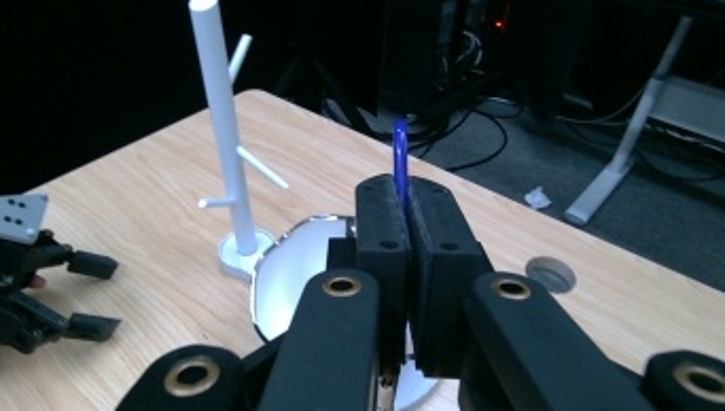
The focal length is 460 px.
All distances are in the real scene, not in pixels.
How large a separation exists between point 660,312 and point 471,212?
0.681 feet

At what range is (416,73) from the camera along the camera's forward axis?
1697mm

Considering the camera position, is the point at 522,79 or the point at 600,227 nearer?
the point at 600,227

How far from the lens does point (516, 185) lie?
1.621 m

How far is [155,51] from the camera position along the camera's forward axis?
1417 millimetres

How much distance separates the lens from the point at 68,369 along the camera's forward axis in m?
0.384

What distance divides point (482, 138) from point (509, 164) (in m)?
0.183

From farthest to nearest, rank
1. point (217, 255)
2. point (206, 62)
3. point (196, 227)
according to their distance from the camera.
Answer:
point (196, 227) → point (217, 255) → point (206, 62)

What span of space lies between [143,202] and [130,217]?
26 mm

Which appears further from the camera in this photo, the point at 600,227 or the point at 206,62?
the point at 600,227

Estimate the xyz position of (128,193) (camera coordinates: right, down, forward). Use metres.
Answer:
(-0.284, -0.014, 0.558)

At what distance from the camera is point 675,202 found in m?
1.566

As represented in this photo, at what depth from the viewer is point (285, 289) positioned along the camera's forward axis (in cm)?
38.9

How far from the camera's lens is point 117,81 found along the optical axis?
1.373 metres

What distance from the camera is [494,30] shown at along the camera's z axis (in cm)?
194.7

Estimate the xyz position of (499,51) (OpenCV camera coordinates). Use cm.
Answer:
(60.1, -67.6, 201.0)

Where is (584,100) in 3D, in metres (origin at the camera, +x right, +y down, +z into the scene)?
(0.995, -0.472, 2.055)

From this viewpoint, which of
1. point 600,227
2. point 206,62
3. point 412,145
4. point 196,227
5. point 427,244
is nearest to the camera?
point 427,244

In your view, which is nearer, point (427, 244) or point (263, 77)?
point (427, 244)

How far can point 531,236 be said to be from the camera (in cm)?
50.9

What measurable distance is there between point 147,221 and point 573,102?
2023 millimetres

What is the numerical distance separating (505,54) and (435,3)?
63.6 centimetres

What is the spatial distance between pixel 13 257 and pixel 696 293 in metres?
0.599
